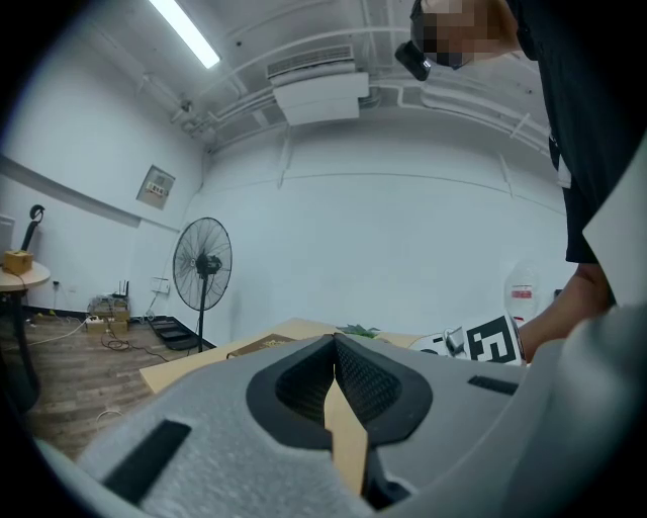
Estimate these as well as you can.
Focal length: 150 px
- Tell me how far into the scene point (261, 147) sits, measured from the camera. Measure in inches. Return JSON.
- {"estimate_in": 70.8}
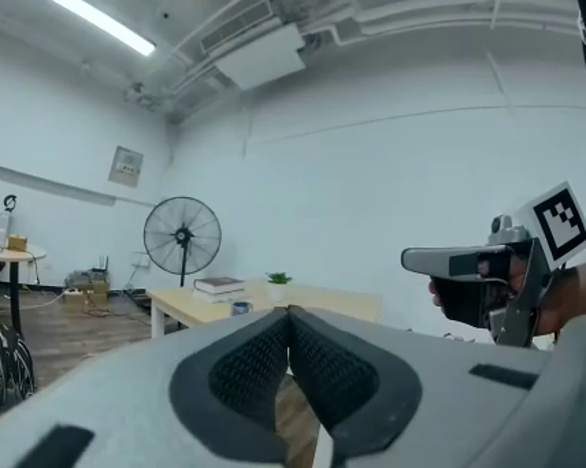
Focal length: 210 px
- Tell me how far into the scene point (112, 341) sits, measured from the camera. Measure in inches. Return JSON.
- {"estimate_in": 53.8}
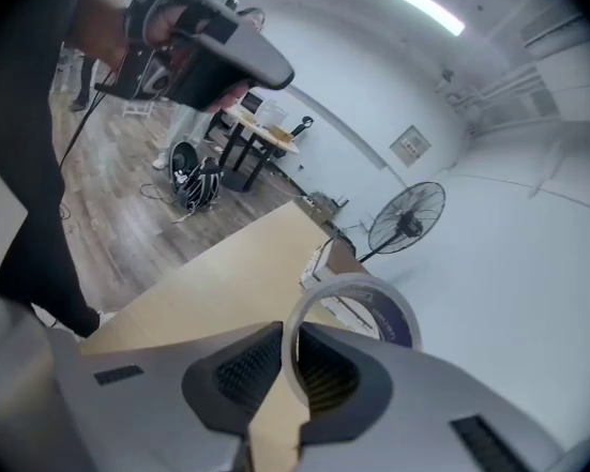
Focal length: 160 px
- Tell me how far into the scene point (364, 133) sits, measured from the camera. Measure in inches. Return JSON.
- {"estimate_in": 88.7}
